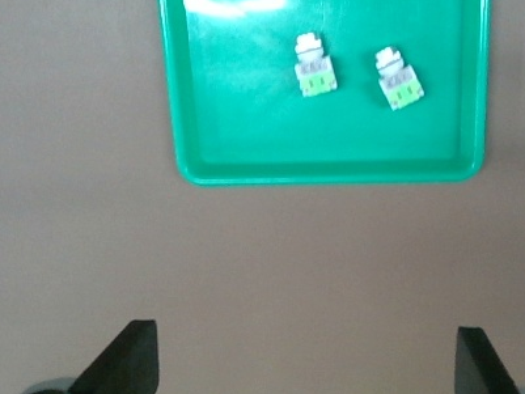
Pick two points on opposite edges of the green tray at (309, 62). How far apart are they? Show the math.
Physical size ≈ 33.6 cm
Opposite edges: (168, 69), (487, 55)
Apparent size = sqrt((487 - 168)^2 + (69 - 55)^2) = 319 px
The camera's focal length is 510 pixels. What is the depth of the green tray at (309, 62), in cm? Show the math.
Depth = focal length * physical size / apparent size = 510 * 33.6 / 319 = 53.7 cm
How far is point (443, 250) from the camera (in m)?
0.61
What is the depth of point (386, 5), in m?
0.53
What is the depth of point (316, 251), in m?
0.61
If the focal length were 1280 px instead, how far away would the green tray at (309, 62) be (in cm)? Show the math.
Depth = focal length * physical size / apparent size = 1280 * 33.6 / 319 = 134.8 cm
